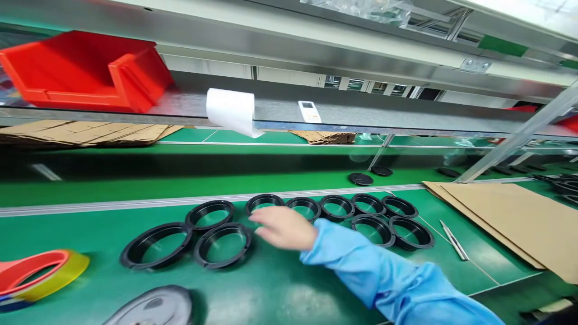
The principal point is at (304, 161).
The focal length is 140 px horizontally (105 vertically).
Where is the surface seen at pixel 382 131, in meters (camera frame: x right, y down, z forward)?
(0.254, -0.128, 0.470)

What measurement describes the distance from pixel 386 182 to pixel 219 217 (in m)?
0.770

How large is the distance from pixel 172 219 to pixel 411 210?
1.089 metres

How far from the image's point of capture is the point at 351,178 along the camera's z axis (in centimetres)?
72.5

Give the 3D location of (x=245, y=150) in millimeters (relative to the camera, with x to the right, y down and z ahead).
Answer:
(-471, -107, 1140)

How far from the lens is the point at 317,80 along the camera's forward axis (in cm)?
209.9

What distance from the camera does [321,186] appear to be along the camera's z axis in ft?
4.731

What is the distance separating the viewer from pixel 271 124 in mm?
381

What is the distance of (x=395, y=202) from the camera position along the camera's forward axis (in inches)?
22.80

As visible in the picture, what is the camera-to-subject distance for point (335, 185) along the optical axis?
4.813 ft

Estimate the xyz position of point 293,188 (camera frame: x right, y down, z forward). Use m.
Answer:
(-0.113, 0.354, 1.410)

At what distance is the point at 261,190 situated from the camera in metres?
1.350

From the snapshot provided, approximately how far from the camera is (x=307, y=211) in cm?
51.7

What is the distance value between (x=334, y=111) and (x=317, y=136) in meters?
0.752

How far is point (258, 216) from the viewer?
313mm
